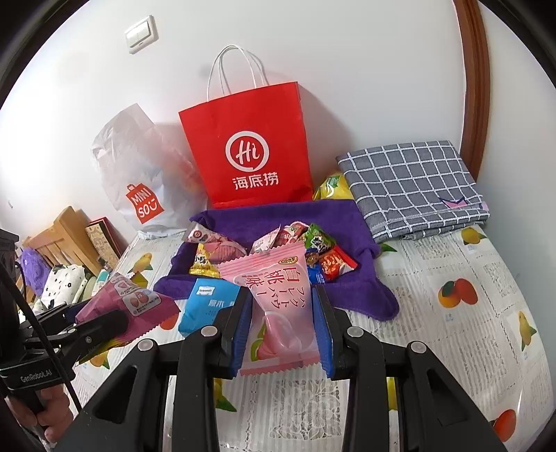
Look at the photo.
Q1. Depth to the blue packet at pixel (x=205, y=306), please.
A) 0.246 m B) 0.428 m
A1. A)

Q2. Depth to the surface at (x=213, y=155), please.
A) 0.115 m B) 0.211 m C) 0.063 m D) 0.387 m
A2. D)

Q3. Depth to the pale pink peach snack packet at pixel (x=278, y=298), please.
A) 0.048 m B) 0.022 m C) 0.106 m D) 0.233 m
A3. C)

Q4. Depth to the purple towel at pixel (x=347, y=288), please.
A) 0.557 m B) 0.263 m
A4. B)

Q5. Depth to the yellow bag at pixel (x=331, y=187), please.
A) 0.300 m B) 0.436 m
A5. B)

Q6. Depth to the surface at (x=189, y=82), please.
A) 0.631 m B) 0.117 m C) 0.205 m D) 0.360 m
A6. D)

